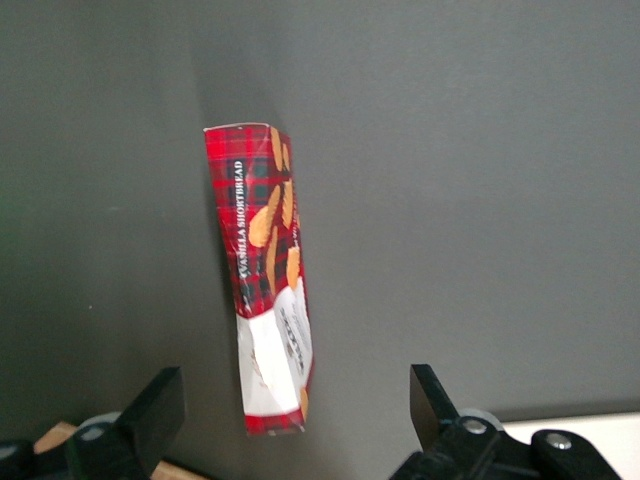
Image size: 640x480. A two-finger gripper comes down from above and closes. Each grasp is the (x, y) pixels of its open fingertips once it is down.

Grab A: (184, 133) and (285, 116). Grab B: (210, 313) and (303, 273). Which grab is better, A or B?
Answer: B

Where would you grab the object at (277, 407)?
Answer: [[204, 252], [303, 237]]

